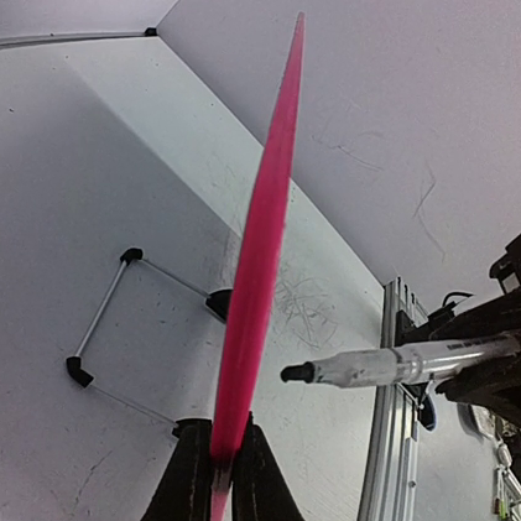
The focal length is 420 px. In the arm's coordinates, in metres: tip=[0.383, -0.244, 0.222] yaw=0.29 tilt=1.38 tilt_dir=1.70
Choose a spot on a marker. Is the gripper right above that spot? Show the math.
Marker: at (425, 361)
Where the gripper would land: (227, 438)
Error right in the image ≈ 0.022 m
Error up in the image ≈ 0.006 m
Image right, in the arm's axes = (cos(yaw), sin(yaw)) = (cos(0.29), sin(0.29)) = (0.958, 0.286)
Image up, in the arm's axes = (-sin(yaw), cos(yaw)) = (-0.286, 0.958)
Move = error right * image right + error up * image up = 0.022 * (0.958, 0.286) + 0.006 * (-0.286, 0.958) = (0.019, 0.012) m
New position = tip + move = (0.383, -0.244) + (0.019, 0.012) = (0.402, -0.232) m
Distance to move = sqrt(0.019^2 + 0.012^2) = 0.022 m
Lined up (within 0.02 m)? 0.022 >= 0.02, so no
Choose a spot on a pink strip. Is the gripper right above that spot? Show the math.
Pink strip: at (256, 270)
Where the gripper would land: (227, 438)
Error right in the image ≈ -0.029 m (measured parallel to the ground, though from here the point appears right of the landing spot)
Error up in the image ≈ 0.007 m
Image right, in the arm's axes = (cos(yaw), sin(yaw)) = (cos(0.29), sin(0.29)) = (0.958, 0.286)
Image up, in the arm's axes = (-sin(yaw), cos(yaw)) = (-0.286, 0.958)
Move = error right * image right + error up * image up = -0.029 * (0.958, 0.286) + 0.007 * (-0.286, 0.958) = (-0.030, -0.002) m
New position = tip + move = (0.383, -0.244) + (-0.030, -0.002) = (0.353, -0.246) m
Distance to move = sqrt((-0.030)^2 + (-0.002)^2) = 0.030 m
Lined up (within 0.02 m)? 0.030 >= 0.02, so no
